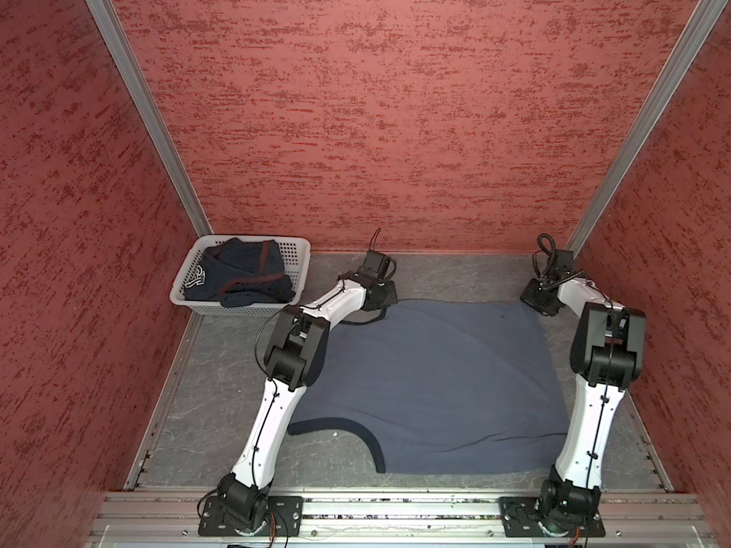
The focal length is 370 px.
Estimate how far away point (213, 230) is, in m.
1.207
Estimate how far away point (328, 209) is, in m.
1.132
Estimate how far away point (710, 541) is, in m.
0.737
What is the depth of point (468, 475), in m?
0.813
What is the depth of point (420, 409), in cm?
91.3
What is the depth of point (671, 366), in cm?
84.6
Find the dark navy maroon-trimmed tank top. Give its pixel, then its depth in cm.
(234, 271), 107.0 cm
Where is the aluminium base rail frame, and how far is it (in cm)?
(653, 518), 77.6 cm
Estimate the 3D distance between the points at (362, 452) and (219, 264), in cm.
64.9
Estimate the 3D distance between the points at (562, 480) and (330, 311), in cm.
51.8
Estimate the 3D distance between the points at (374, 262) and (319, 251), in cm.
43.6
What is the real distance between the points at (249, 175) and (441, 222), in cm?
58.7
